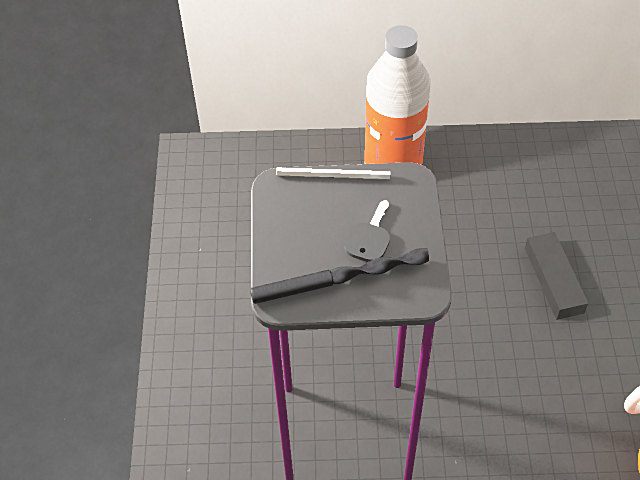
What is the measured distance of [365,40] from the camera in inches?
57.86

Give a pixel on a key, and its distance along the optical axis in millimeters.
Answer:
(368, 237), 660 millimeters

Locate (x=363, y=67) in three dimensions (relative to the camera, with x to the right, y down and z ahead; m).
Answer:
(0.065, -0.257, 1.514)

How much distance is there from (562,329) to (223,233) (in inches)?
13.96

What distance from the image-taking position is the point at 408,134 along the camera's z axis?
1010 mm

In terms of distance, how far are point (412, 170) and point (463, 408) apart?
0.321 meters

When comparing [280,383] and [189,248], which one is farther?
[189,248]

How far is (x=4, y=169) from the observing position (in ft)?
6.918

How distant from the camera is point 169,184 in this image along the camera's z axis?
3.581 feet

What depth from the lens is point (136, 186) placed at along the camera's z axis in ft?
6.814

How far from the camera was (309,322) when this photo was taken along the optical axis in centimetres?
62.8

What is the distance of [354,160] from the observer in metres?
1.106

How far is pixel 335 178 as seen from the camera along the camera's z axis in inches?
27.29

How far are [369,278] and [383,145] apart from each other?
399 mm

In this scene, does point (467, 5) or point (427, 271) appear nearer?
point (427, 271)

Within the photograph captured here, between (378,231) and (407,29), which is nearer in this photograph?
(378,231)

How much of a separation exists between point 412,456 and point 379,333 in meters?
0.178

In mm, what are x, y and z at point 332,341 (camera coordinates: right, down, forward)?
(12, 98, 978)
